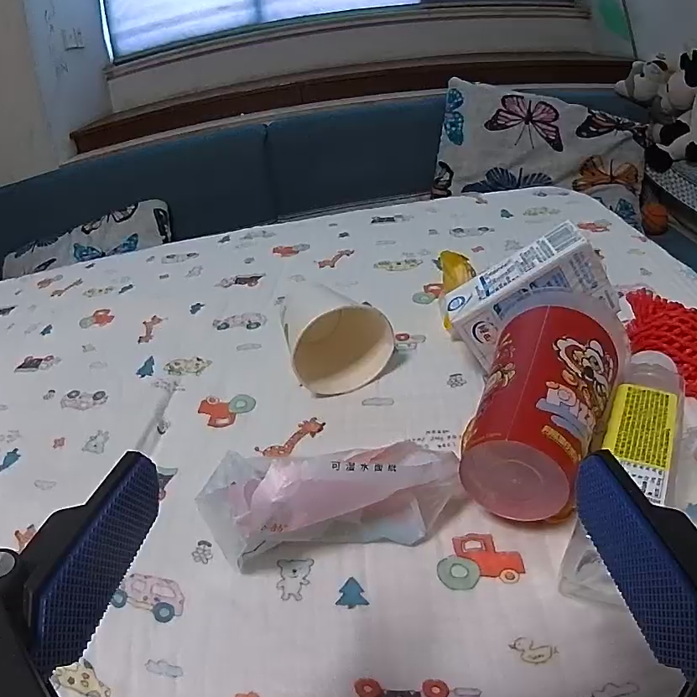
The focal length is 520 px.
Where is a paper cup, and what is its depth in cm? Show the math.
Position in the image: (338, 340)
Edges: (288, 346), (390, 324)
Span in pixels = sqrt((390 - 288)**2 + (346 - 324)**2) = 104 px
Physical span ~ 7.5 cm
Distance = focal length * physical span / span in pixels = 520 * 7.5 / 104 = 37.5 cm
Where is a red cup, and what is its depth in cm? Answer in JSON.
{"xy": [557, 362], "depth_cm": 24.7}
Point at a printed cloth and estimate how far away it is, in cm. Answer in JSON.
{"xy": [314, 688], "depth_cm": 18.8}
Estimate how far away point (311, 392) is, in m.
0.379
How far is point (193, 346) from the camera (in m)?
0.458
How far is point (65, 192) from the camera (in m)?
1.368
